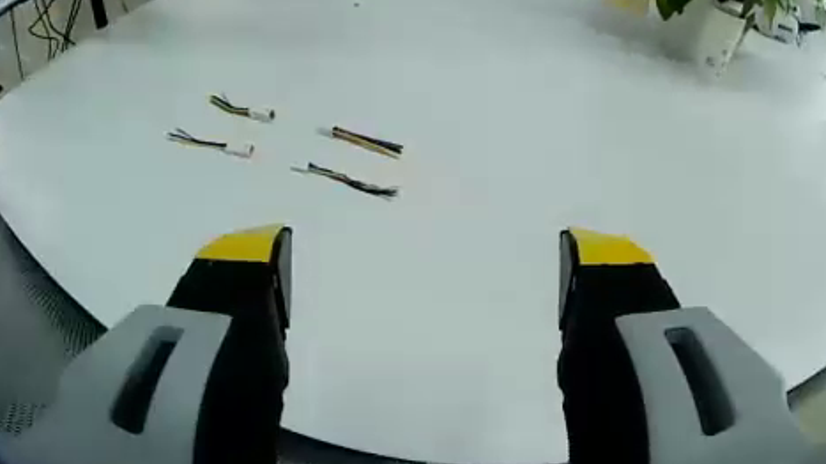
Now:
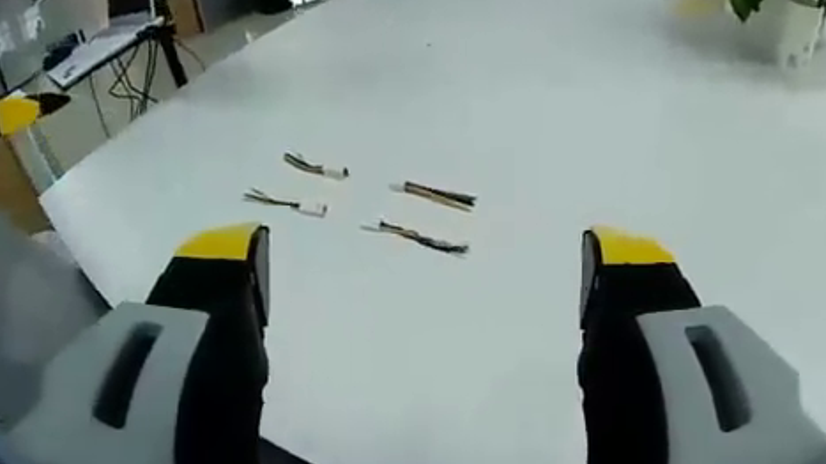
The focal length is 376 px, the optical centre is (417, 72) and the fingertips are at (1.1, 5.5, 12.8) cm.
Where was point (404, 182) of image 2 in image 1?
[332, 127]
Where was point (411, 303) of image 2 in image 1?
[343, 243]
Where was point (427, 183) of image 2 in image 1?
[355, 130]
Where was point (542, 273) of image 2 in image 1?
[471, 220]
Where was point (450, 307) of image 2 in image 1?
[382, 247]
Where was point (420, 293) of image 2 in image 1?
[351, 233]
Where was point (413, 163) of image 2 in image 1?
[341, 110]
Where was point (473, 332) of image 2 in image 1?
[407, 273]
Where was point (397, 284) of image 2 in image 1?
[327, 224]
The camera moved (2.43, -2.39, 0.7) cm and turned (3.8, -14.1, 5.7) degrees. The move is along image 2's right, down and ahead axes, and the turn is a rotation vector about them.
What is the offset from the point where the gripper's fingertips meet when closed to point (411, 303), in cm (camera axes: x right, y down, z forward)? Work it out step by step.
In image 1: (343, 243)
Lens distortion: too large to triangulate
Depth by eye ≈ 22.2 cm
Right of the camera ≈ -0.4 cm
Down from the camera ≈ 15.8 cm
From the fingertips = (right, down, depth) - fingertips = (-0.4, 15.8, 22.2) - (1.1, 5.5, 12.8) = (-1.5, 10.3, 9.4) cm
Between the fingers? no
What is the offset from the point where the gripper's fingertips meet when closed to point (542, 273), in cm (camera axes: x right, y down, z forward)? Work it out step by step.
In image 1: (471, 220)
Lens distortion: too large to triangulate
Depth by eye ≈ 22.5 cm
Right of the camera ≈ 8.7 cm
Down from the camera ≈ 14.1 cm
From the fingertips = (right, down, depth) - fingertips = (8.7, 14.1, 22.5) - (1.1, 5.5, 12.8) = (7.6, 8.6, 9.7) cm
Between the fingers? no
